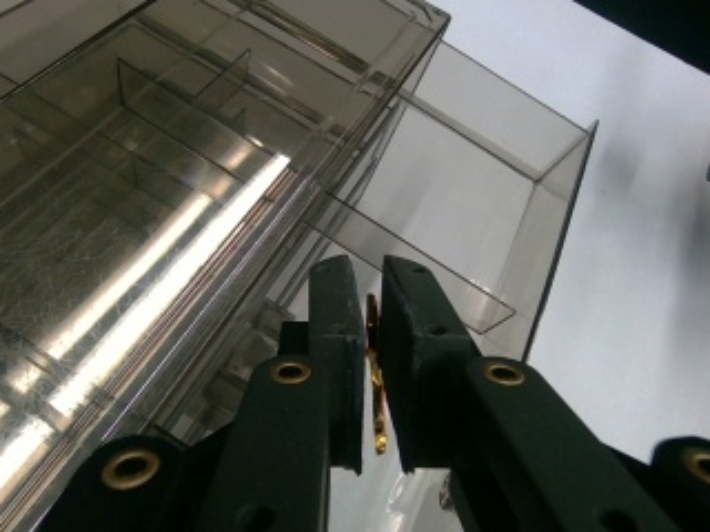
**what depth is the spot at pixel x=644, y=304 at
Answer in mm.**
278 mm

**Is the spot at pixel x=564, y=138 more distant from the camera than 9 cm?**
yes

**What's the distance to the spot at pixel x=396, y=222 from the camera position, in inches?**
10.2 in

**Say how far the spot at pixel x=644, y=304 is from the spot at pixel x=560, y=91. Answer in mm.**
162 mm

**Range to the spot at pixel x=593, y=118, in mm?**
344 mm

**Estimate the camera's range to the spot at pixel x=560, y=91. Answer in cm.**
34.9 cm

